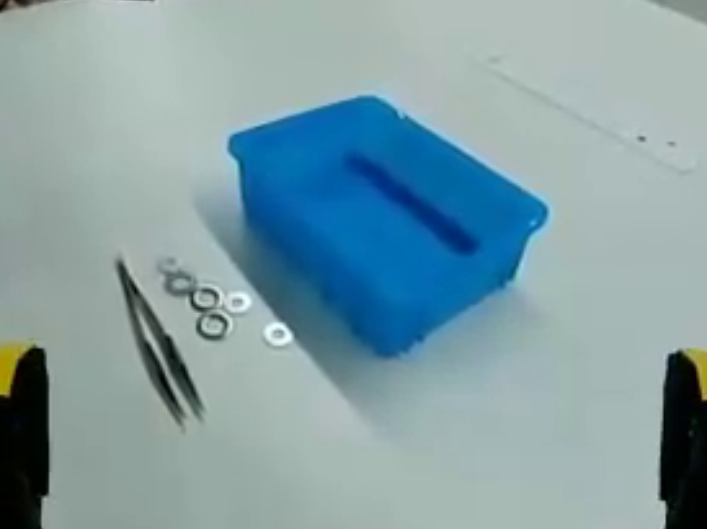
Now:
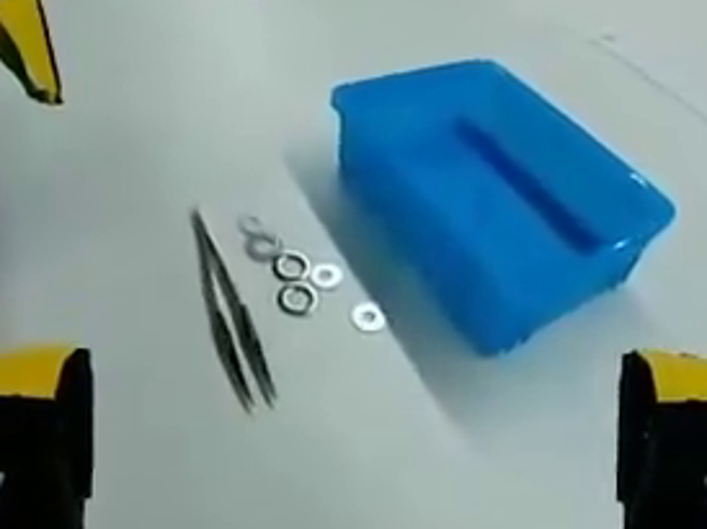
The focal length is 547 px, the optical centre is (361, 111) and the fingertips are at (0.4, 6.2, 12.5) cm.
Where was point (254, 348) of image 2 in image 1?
[181, 371]
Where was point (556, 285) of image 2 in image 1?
[446, 289]
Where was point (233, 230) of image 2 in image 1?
[153, 272]
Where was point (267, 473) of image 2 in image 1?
[199, 479]
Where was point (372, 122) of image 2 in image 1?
[268, 165]
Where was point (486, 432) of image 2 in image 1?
[392, 426]
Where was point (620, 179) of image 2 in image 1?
[498, 190]
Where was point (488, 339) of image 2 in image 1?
[387, 343]
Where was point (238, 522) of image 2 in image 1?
[182, 521]
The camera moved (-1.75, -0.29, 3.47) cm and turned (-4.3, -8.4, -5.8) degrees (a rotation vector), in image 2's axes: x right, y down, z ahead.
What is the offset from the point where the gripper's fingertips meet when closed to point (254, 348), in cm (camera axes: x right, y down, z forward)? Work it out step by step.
Match in image 1: (181, 371)
Lens distortion: too large to triangulate
Estimated depth: about 22.2 cm
Right of the camera: about -4.7 cm
Down from the camera: about 10.5 cm
Offset = (right, down, depth) - fingertips = (-4.7, 10.5, 22.2) - (0.4, 6.2, 12.5) = (-5.1, 4.3, 9.7) cm
Would closing now pinch that exact spot? no
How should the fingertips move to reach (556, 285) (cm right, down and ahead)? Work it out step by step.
Match in image 1: (446, 289)
Lens distortion: too large to triangulate
Estimated depth: about 20.3 cm
Right of the camera: about 7.8 cm
Down from the camera: about 7.0 cm
Offset = (right, down, depth) - fingertips = (7.8, 7.0, 20.3) - (0.4, 6.2, 12.5) = (7.4, 0.8, 7.8) cm
Would closing now pinch that exact spot? no
